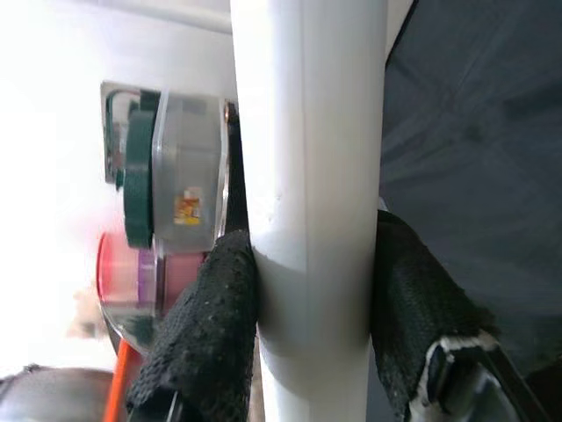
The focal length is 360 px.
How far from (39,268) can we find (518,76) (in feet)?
3.654

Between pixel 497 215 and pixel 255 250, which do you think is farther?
pixel 497 215

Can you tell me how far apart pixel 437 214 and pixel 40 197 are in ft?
3.009

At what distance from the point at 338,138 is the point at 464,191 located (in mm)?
278

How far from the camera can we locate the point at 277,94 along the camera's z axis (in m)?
0.065

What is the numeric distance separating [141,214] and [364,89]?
0.714 meters

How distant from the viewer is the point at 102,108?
31.17 inches

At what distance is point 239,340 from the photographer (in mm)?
62

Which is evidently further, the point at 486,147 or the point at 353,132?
the point at 486,147

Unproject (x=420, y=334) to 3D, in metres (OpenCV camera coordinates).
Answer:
(0.022, 0.020, 0.058)

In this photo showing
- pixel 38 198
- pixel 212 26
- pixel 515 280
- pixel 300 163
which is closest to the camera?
pixel 300 163

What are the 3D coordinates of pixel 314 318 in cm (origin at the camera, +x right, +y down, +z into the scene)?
(0.6, 2.3, 7.6)

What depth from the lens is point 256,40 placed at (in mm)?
64

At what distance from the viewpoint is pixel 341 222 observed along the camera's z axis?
0.230ft

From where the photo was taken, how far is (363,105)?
6.8 centimetres

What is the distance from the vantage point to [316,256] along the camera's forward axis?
0.071 m

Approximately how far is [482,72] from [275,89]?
0.309 metres

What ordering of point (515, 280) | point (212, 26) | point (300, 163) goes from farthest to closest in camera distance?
point (212, 26) > point (515, 280) > point (300, 163)

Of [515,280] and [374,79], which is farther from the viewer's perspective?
[515,280]

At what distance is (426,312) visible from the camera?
59 mm

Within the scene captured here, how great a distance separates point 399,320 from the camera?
2.61 inches

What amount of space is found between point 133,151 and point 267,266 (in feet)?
2.363

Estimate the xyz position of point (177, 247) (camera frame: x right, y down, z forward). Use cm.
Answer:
(-24.5, 8.4, 82.9)
